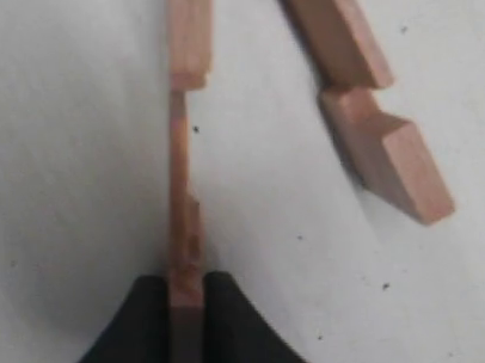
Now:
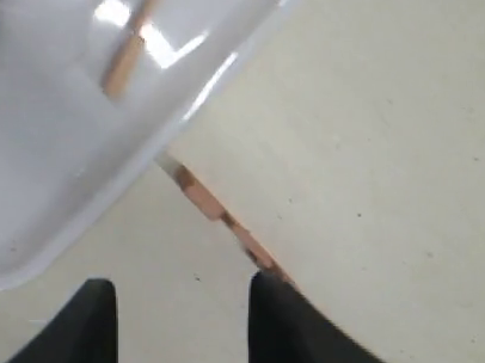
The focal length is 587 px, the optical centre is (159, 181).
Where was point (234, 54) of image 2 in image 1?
out of view
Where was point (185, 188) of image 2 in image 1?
out of view
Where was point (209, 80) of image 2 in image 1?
out of view
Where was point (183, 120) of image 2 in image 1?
out of view
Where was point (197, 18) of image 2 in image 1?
out of view
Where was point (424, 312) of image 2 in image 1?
out of view
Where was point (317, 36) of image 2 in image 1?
out of view
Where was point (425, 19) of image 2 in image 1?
out of view
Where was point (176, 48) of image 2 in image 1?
out of view
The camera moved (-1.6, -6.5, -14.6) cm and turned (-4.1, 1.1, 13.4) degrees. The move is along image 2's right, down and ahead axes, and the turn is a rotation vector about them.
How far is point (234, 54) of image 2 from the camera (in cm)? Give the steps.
In image 1: out of view, so can't triangulate
Estimated depth ≈ 23.4 cm
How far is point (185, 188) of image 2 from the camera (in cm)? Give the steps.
In image 1: out of view, so can't triangulate
Estimated depth ≈ 25.1 cm
